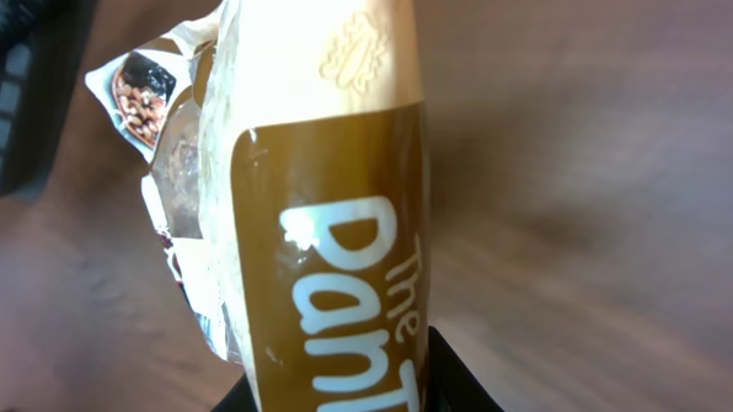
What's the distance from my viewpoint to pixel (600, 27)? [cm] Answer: It's about 18.0 centimetres away.
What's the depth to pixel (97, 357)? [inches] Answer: Its depth is about 13.9 inches.
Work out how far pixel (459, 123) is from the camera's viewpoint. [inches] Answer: It's 8.2 inches away.
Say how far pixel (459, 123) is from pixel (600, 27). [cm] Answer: ~7.6 centimetres
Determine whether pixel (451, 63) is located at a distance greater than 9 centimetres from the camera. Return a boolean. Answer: true
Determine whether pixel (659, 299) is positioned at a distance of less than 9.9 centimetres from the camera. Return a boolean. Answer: false
